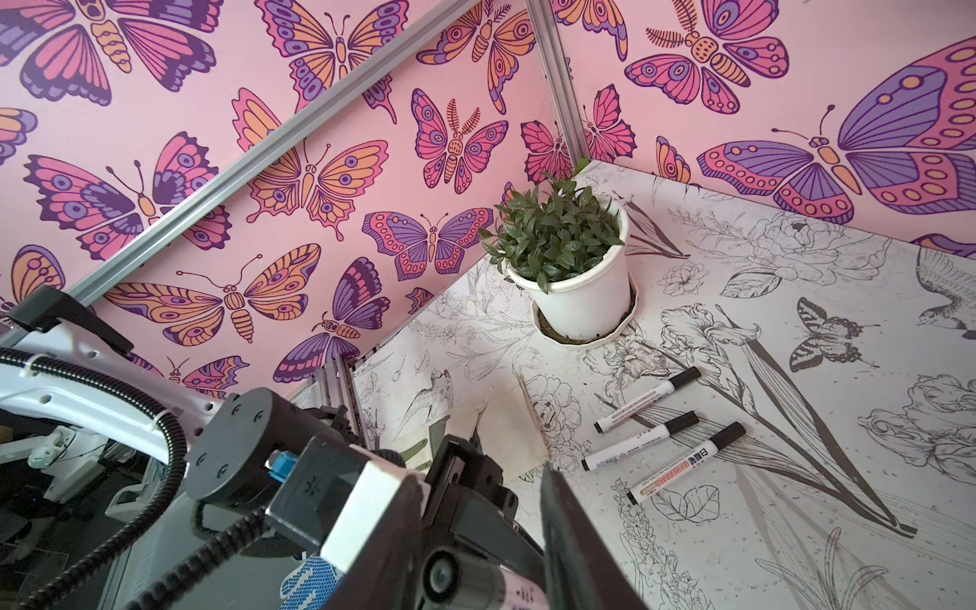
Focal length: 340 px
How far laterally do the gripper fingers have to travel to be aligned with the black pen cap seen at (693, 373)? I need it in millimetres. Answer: Roughly 260 mm to the right.
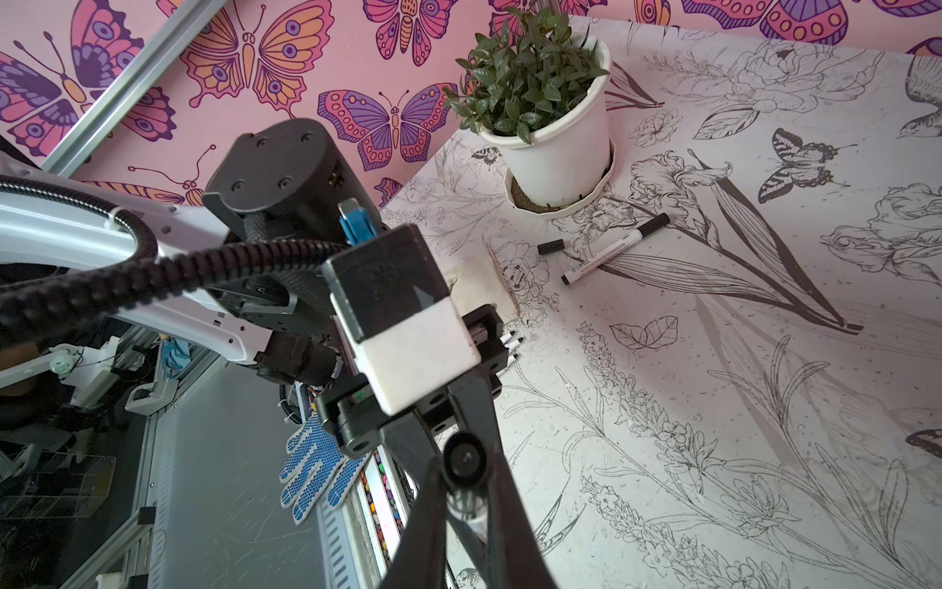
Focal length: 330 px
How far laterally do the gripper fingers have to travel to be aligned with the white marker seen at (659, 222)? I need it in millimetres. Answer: Roughly 239 mm to the right.
